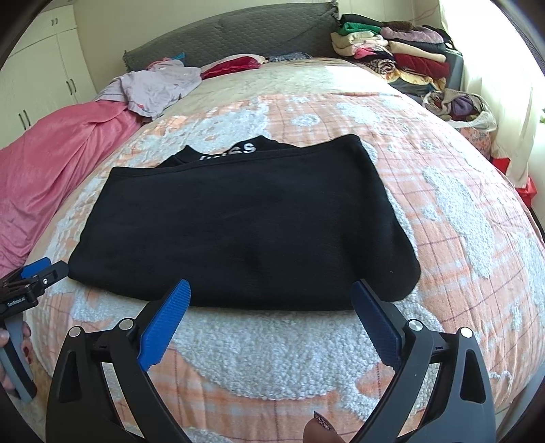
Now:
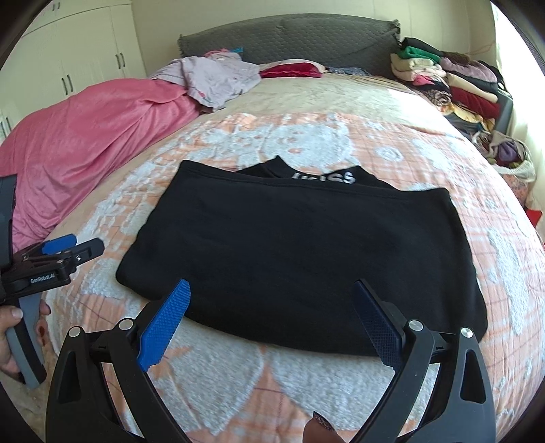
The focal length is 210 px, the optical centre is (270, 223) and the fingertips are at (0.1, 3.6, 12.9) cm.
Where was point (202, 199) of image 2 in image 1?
[123, 195]
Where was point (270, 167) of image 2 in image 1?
[180, 157]
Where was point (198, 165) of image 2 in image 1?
[123, 169]
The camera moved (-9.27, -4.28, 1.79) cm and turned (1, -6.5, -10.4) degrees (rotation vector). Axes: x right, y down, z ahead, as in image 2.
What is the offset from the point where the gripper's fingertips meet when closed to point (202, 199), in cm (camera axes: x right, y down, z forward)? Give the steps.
Match in image 1: (123, 195)
Lens distortion: too large to triangulate
Depth by eye ≈ 26.8 cm
Right of the camera ≈ -9.1 cm
Down from the camera ≈ -3.2 cm
From the fingertips = (right, down, depth) - fingertips = (-9.1, -3.2, 26.8) - (0.1, 3.6, 12.9) = (-9.2, -6.8, 13.9) cm
Between the fingers? no
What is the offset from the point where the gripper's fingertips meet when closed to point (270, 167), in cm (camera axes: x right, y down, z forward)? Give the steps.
Match in image 1: (180, 157)
Lens distortion: too large to triangulate
Depth by eye ≈ 31.3 cm
Right of the camera ≈ -0.1 cm
Down from the camera ≈ -8.6 cm
From the fingertips = (right, down, depth) - fingertips = (-0.1, -8.6, 31.3) - (0.1, 3.6, 12.9) = (-0.2, -12.2, 18.4) cm
Between the fingers? no
